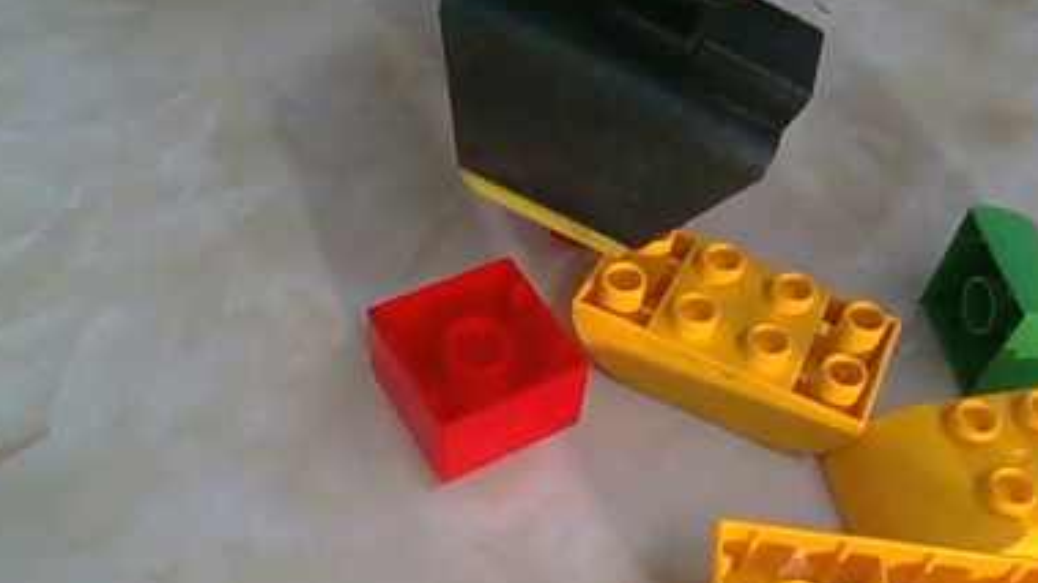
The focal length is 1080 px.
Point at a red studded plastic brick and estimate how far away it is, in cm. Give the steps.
Pixel: (483, 376)
Endpoints: (441, 281), (519, 448)
Size in pixels = sqrt((519 - 441)^2 + (448 - 281)^2) = 184 px
Physical size: about 3.6 cm
Distance from the camera = focal length * physical size / size in pixels = 1080 * 3.6 / 184 = 21.1 cm
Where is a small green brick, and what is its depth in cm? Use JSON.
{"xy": [1011, 321], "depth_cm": 22.6}
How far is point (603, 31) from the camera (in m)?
0.17
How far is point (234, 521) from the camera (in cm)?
20.1
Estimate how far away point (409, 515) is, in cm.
20.6
